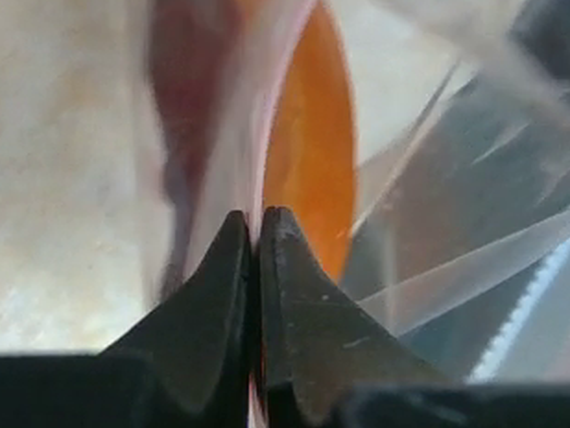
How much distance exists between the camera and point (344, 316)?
0.10 m

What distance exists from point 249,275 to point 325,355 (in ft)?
0.13

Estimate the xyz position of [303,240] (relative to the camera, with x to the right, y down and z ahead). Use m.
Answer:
(0.003, 0.004, 0.126)

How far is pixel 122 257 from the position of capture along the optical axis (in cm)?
41.8

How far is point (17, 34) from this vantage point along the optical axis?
38.7cm

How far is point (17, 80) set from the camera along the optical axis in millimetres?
388

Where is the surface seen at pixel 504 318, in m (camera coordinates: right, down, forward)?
(0.139, 0.065, 0.521)

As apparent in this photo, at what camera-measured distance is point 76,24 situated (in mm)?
399

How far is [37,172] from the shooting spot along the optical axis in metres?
0.40

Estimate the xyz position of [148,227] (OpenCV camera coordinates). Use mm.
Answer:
(-72, 7, 423)

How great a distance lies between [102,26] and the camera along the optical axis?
15.95 inches

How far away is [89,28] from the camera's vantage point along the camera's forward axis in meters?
0.40

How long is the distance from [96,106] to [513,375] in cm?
31.4

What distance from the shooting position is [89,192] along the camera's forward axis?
40.8 centimetres
